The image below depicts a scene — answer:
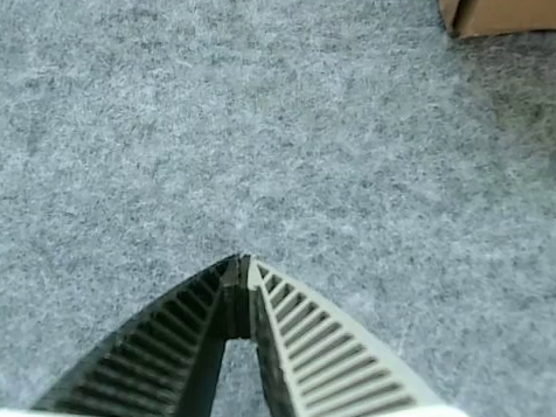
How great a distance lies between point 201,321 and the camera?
106 mm

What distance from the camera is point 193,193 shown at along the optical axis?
5.73 inches

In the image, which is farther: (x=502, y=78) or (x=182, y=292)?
(x=502, y=78)

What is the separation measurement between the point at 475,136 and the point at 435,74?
0.021m

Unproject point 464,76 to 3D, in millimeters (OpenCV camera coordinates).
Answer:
(51, -36, 145)

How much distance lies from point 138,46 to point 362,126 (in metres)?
0.072

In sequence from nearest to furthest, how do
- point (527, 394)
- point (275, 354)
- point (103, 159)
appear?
point (275, 354) → point (527, 394) → point (103, 159)

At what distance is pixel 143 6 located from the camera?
6.32 inches

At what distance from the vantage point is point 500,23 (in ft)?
0.451

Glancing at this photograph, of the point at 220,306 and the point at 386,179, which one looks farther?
the point at 386,179

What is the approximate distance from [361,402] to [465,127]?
8.6 centimetres

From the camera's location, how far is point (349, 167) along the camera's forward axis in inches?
5.60

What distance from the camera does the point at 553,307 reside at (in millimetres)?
132

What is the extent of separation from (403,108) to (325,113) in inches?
0.84

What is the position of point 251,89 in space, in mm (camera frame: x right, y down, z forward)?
(-8, -34, 151)

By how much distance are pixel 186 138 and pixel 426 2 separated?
80mm

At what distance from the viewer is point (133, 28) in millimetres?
159

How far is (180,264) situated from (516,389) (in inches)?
3.50

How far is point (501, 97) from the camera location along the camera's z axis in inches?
5.62

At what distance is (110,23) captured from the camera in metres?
0.160

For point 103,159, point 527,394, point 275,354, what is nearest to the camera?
point 275,354

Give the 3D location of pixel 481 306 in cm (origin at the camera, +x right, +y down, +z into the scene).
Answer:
(5.1, 2.4, 13.3)
